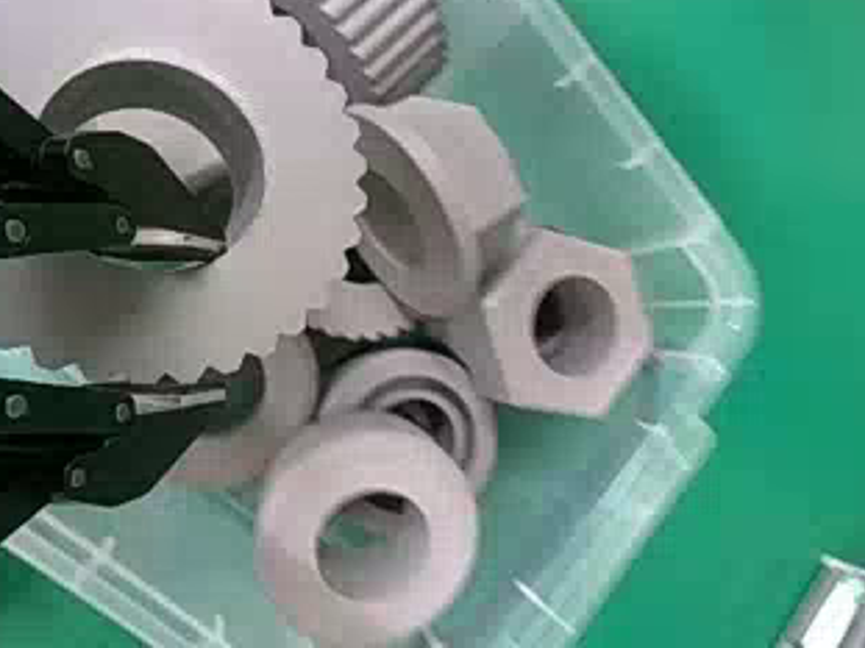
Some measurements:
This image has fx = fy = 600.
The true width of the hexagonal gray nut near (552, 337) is 10.0cm.
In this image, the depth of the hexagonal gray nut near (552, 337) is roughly 35.5cm.
